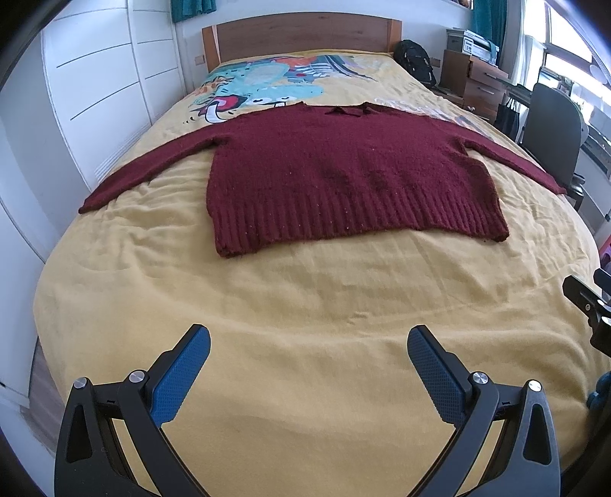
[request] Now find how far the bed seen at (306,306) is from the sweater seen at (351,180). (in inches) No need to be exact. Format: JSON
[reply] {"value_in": 7}
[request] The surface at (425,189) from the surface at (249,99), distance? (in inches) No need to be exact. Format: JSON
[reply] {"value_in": 26}
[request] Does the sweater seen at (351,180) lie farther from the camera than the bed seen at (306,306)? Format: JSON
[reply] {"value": true}
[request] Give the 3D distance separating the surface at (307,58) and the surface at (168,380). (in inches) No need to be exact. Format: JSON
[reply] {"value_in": 68}
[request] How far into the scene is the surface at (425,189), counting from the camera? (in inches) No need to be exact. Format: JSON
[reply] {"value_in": 12}
